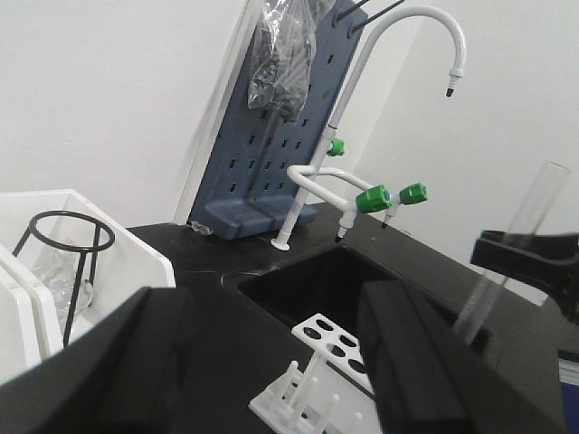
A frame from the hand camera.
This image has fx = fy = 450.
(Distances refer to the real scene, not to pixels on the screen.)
As the crow flies, the spot at column 288, row 330 to the spot at column 365, row 350 is 60.2 centimeters.
The distance between the camera and the spot at column 288, row 330 comes out to 69.1 centimeters.
The z-distance from the camera to the spot at column 325, row 215 is 134.5 centimeters.
The photo places the spot at column 365, row 350 at a depth of 11.1 centimeters.
The camera sees the spot at column 313, row 249 at a depth of 104.7 centimeters.
The straight-line distance between the spot at column 325, row 215 and the spot at column 313, row 249 is 31.1 centimeters.
As for the spot at column 384, row 265 and the spot at column 242, row 343, the farther away is the spot at column 384, row 265.
The estimated depth of the spot at column 61, row 111 from the camera is 59.0 centimeters.
